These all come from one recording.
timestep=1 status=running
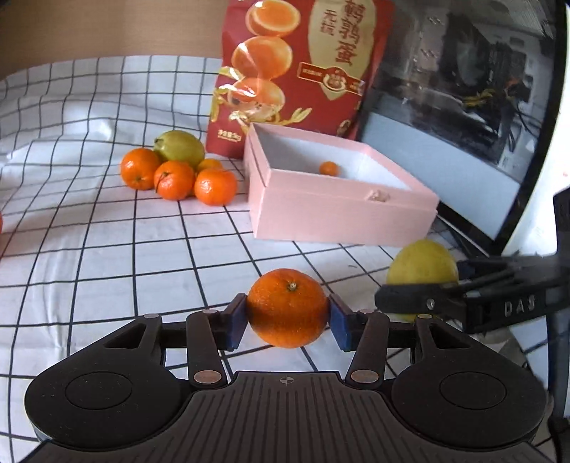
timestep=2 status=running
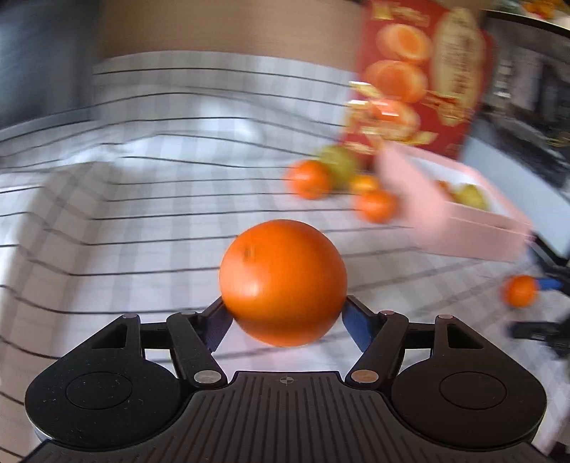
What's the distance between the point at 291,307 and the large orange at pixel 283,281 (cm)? 1.1 cm.
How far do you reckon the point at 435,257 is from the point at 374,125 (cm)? 24.2 cm.
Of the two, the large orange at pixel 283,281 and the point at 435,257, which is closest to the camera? The large orange at pixel 283,281.
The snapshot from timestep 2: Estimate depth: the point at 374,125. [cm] 40.0 cm.
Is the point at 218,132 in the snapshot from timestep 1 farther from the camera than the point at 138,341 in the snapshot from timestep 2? Yep.
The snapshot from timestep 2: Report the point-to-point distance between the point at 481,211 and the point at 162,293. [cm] 33.2 cm.
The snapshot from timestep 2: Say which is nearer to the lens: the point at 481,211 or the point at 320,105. The point at 481,211.
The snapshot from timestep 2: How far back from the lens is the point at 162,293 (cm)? 18.2 cm.
